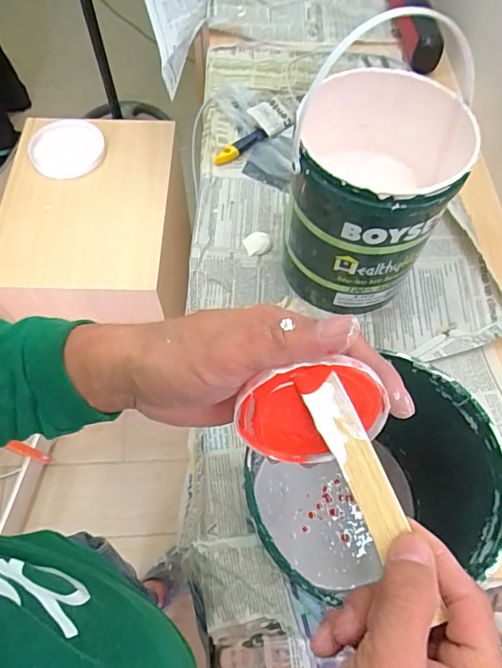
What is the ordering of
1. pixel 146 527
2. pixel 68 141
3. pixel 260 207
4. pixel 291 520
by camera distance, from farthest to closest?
1. pixel 146 527
2. pixel 68 141
3. pixel 260 207
4. pixel 291 520

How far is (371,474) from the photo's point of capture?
23.8cm

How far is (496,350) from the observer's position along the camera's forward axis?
1.926 ft

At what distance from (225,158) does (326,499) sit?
1.683 ft

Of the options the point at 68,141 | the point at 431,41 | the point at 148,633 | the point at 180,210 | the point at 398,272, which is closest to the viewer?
the point at 148,633

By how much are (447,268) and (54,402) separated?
1.752ft

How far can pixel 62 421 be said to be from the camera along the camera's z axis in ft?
0.946

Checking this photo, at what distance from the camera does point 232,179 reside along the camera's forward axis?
2.338 feet

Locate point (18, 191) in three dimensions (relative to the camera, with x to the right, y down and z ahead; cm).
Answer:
(-54.5, -33.3, 112.0)

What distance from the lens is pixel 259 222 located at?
2.215 ft

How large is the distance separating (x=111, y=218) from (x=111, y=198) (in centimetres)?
5.7

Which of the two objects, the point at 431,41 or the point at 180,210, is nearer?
the point at 431,41

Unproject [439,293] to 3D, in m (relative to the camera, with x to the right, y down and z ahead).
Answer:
(0.243, -0.052, 0.618)

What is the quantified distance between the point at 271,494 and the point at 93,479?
1.019 metres

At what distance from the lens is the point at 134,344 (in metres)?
0.254

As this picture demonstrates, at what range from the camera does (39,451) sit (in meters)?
1.284

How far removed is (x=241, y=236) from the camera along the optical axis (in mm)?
661

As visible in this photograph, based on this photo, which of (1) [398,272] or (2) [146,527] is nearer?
(1) [398,272]

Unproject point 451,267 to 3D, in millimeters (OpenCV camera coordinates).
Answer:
(266, -88, 635)

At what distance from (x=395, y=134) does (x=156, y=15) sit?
0.797m

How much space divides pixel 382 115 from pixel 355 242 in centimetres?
16.3

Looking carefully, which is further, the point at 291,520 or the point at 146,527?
the point at 146,527

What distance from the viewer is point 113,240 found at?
3.515ft
